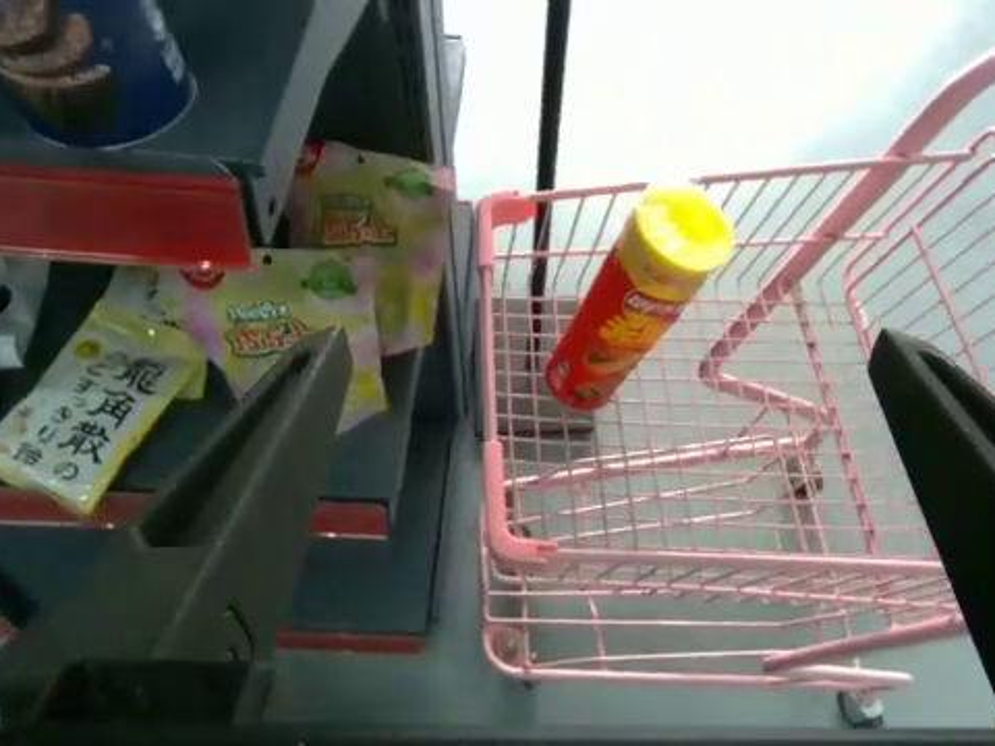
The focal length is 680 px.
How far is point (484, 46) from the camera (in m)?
1.671
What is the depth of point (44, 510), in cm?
63.3
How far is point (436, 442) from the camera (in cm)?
107.8
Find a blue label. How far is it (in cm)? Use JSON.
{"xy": [86, 61], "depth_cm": 23.0}
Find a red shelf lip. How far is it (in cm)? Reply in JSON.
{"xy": [44, 210], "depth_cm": 26.7}
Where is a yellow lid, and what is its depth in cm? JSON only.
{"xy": [685, 226], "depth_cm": 42.6}
